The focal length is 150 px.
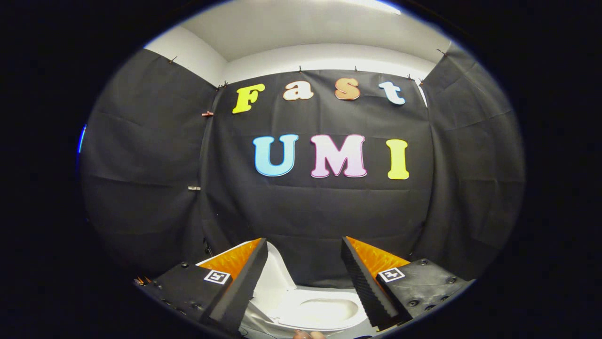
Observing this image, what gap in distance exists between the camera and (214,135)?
113.8 centimetres

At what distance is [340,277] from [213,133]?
5.447 feet

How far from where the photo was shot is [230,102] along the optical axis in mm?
1256

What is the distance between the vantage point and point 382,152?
892mm

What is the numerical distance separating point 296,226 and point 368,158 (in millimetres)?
654

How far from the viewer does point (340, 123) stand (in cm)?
98.6

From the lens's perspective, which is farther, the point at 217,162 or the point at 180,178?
the point at 217,162

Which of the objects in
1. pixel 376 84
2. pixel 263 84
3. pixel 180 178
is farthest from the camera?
pixel 263 84

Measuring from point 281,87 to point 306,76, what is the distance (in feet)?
0.89

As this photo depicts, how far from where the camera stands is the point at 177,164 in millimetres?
826

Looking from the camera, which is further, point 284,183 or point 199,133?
point 199,133

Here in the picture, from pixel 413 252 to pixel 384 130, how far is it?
1.05 meters

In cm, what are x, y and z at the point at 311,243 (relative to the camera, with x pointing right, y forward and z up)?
(3.9, 86.5, -47.5)

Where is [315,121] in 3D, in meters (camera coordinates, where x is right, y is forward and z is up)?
(0.071, 1.019, 0.434)

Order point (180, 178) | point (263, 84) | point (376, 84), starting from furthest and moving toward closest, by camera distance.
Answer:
1. point (263, 84)
2. point (376, 84)
3. point (180, 178)

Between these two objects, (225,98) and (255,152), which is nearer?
(255,152)

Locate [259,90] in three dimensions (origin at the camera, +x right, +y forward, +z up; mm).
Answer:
(-443, 1230, 942)

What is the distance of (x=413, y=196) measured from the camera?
0.81 m

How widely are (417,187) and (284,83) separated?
148.5cm

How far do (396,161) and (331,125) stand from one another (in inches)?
20.26

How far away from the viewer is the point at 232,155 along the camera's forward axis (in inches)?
40.57

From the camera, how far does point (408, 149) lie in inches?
34.33

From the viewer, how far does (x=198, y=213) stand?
953 mm
